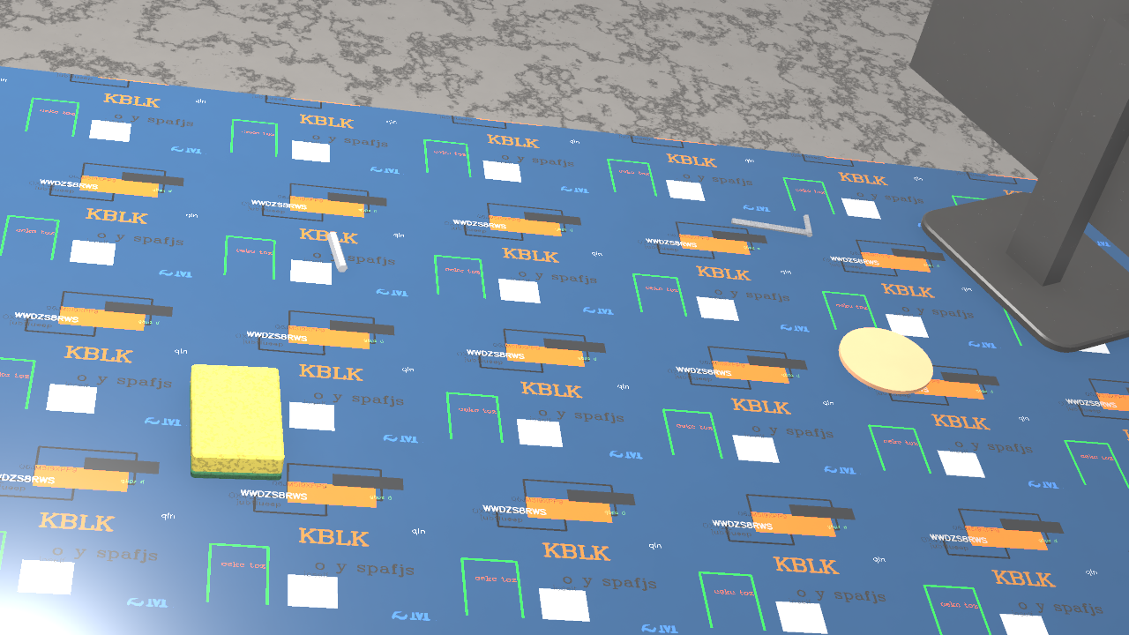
Tell me the distance between the camera and pixel 600,498.
A: 144cm
B: 91cm
A: 144cm
How far does the camera sit from the sponge at pixel 235,422?
A: 139cm
B: 96cm
C: 46cm
D: 66cm
A: 139cm
Where along the depth axis is the hex key at pixel 777,227, counting from the camera?
A: 413cm
B: 178cm
C: 116cm
D: 271cm
B: 178cm
Is the gap between the camera and the coaster at pixel 886,361 smaller than 400cm?
A: No
B: Yes
B: Yes
